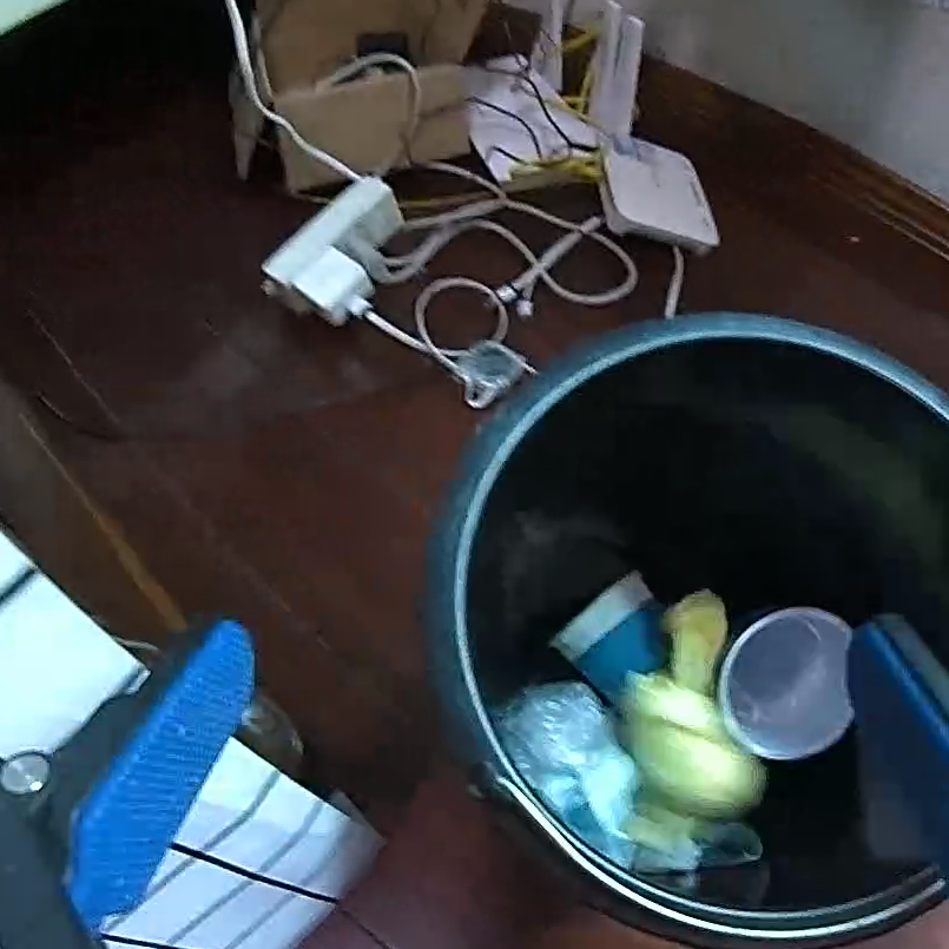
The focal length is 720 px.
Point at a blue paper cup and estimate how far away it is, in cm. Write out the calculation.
Location: (611, 641)
Edges: (583, 675), (659, 605)
Span in pixels = sqrt((659 - 583)^2 + (675 - 605)^2) = 103 px
Physical span: about 6.1 cm
Depth = focal length * physical span / span in pixels = 720 * 6.1 / 103 = 42.6 cm
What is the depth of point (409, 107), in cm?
67.3
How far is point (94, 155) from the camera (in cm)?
74.5
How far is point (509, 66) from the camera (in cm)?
83.0
